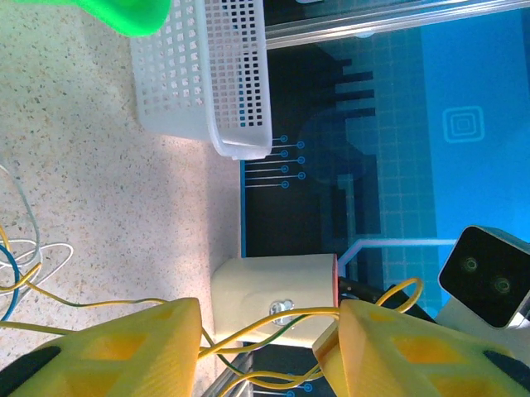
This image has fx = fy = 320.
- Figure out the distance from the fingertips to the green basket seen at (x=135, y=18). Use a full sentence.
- From the end effector fingertips to the green basket seen at (x=135, y=18) it is 20.6 centimetres.
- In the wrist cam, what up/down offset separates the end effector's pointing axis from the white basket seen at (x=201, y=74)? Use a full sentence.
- The TCP, moving up or down in the tool frame to center on the white basket seen at (x=201, y=74), needs to go 4.0 centimetres up.
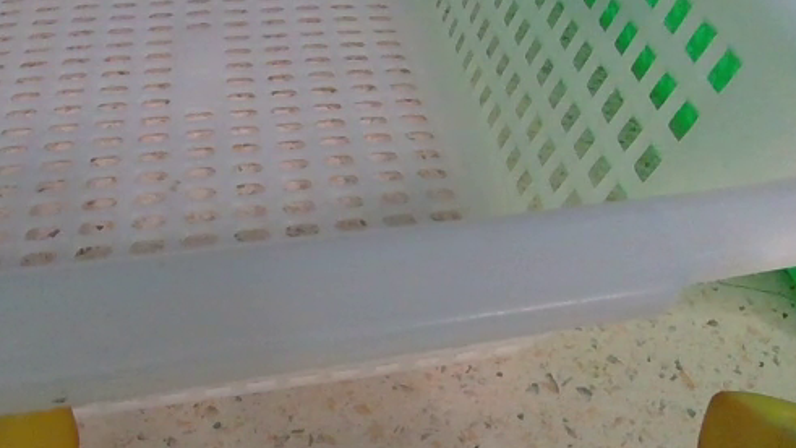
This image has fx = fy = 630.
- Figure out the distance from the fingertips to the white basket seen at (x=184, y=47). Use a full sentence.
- From the end effector fingertips to the white basket it is 20.7 centimetres.
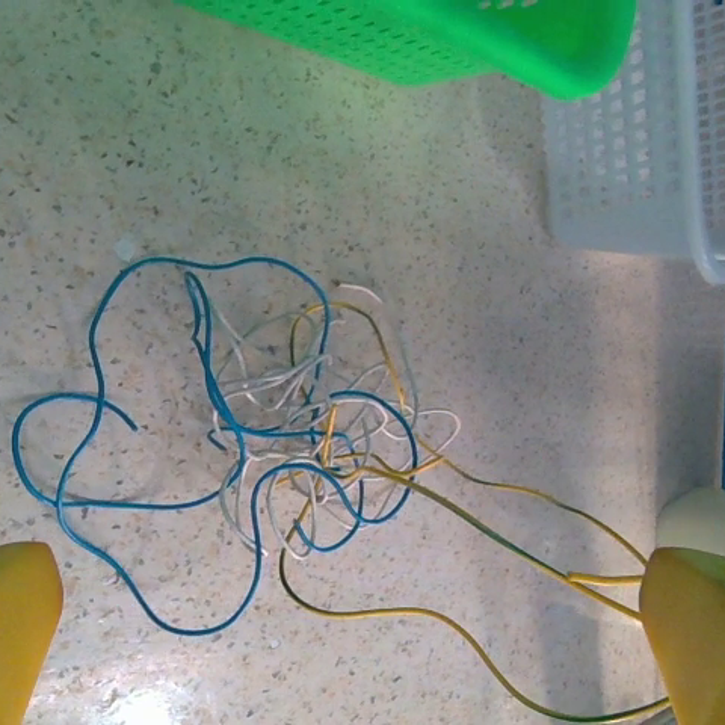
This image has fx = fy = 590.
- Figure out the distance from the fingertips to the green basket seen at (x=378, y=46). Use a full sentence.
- From the end effector fingertips to the green basket seen at (x=378, y=46) it is 21.8 centimetres.
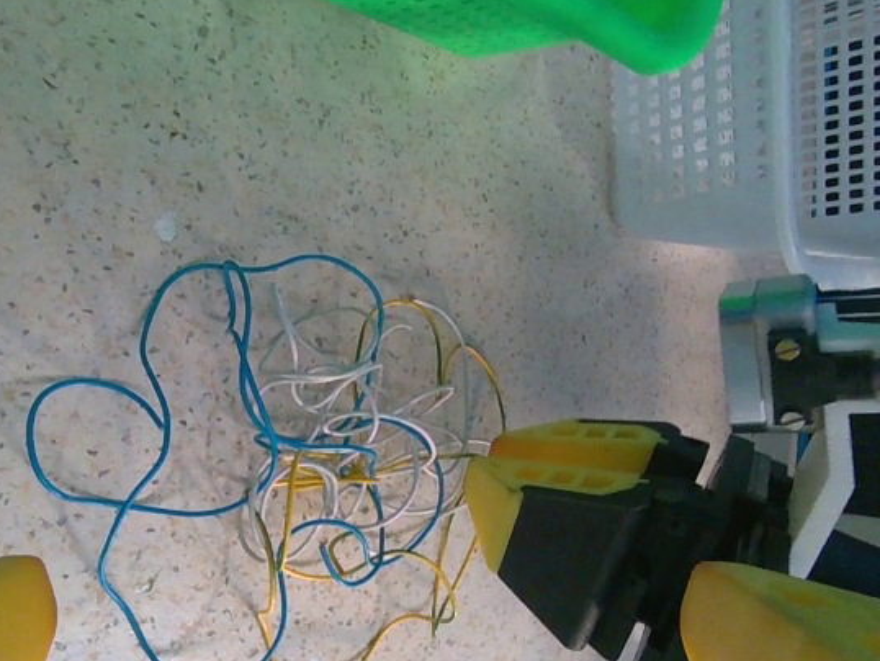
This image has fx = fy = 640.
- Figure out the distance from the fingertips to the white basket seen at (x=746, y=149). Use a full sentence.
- From the end effector fingertips to the white basket it is 31.0 centimetres.
